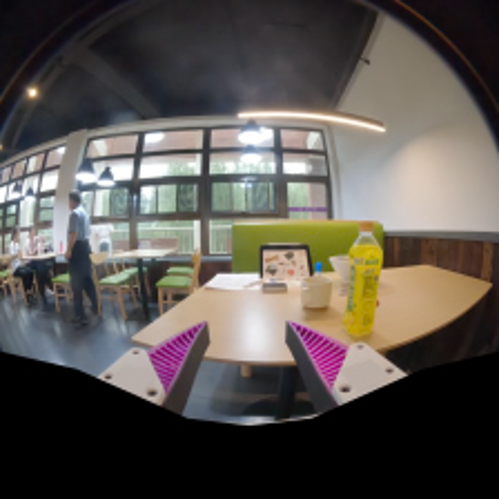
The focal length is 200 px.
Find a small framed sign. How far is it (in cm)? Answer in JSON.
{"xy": [286, 263], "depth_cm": 90.2}
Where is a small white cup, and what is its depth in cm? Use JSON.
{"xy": [317, 290], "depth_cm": 46.4}
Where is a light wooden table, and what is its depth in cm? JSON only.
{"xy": [246, 324], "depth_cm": 40.6}
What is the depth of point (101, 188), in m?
2.775
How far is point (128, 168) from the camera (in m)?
2.908
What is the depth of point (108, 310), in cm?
212.4
